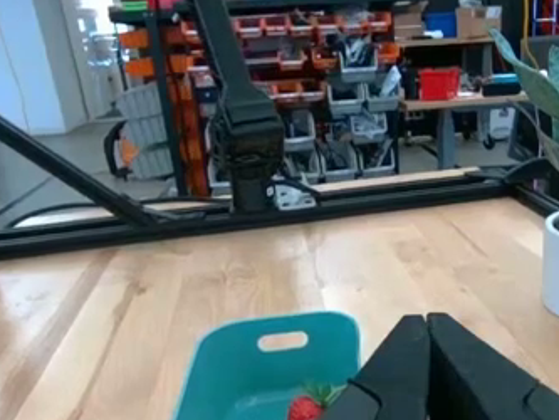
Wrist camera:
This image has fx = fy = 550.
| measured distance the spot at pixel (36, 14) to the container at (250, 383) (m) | 5.18 |
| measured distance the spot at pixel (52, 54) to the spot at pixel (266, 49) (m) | 3.38 |
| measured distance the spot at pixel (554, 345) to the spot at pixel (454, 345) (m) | 0.36 |
